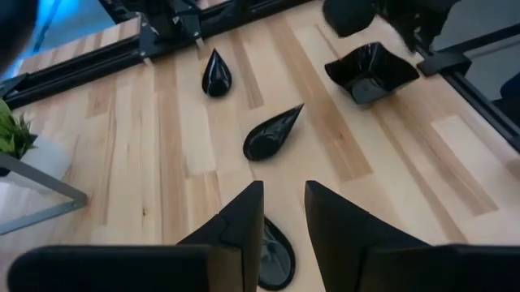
gripper has to go left to reach the wavy-edged square dish at (373, 72)? Return a boolean.
false

Which vertical way does the arm shift, in its camera's picture, to aim straight at the wavy-edged square dish at (373, 72)?
up

What is the depth gap between the gripper fingertips and the wavy-edged square dish at (373, 72), along the approach direction only?
roughly 25.3cm

